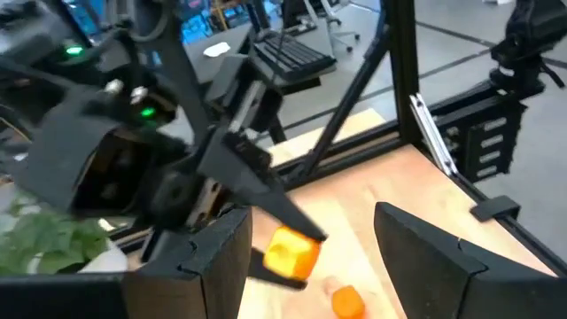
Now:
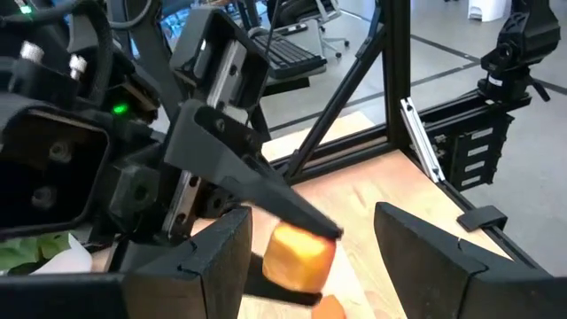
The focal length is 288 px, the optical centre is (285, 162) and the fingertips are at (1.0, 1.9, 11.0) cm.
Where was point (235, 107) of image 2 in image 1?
[254, 130]
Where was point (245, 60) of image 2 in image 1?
[264, 94]
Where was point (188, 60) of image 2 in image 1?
[219, 96]
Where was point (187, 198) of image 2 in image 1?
[208, 201]
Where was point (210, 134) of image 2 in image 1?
[233, 153]
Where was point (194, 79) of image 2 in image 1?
[222, 107]
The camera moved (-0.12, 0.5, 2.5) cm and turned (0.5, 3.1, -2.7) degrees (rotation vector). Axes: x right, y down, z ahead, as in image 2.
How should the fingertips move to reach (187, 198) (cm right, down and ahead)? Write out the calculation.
Match in image 1: (208, 201)
Lens distortion: small
With the camera's turn undone = (208, 201) rotated by (-0.5, -3.1, 2.7) degrees = (189, 200)
Shift in x = 189 − 187 = 2 px, too small to triangulate
Estimated depth ≈ 14.5 cm
Right of the camera = (x − centre x) × depth / focal length = (187 − 285) × 14.5 / 288 = -4.9 cm
Down from the camera = (y − centre y) × depth / focal length = (198 − 162) × 14.5 / 288 = 1.8 cm
From the fingertips = (right, down, depth) − fingertips = (-4.9, 1.8, 14.5) − (1.0, 1.9, 11.0) = (-5.9, -0.1, 3.5) cm
Is that point where the fingertips would close? no
